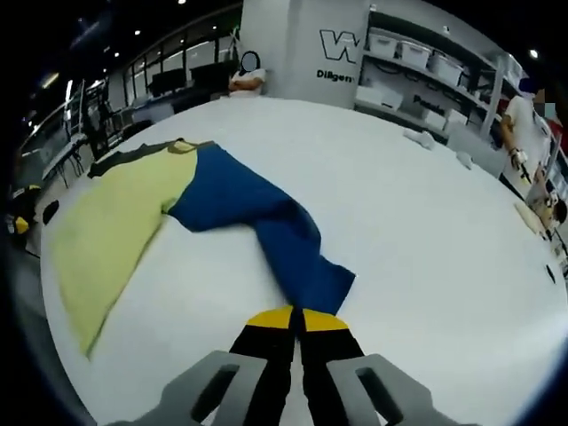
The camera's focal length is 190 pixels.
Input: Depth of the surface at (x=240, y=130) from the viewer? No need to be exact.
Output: 438 mm
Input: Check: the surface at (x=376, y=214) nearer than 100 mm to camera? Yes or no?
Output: no
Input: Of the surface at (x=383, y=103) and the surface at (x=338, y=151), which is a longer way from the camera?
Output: the surface at (x=383, y=103)
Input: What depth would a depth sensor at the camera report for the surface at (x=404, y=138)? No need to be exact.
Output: 545 mm
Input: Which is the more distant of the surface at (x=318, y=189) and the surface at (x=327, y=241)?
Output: the surface at (x=318, y=189)
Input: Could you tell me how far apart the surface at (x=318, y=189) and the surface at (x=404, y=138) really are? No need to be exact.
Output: 525 mm
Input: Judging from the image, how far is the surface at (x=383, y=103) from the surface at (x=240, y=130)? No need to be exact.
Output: 1866 mm
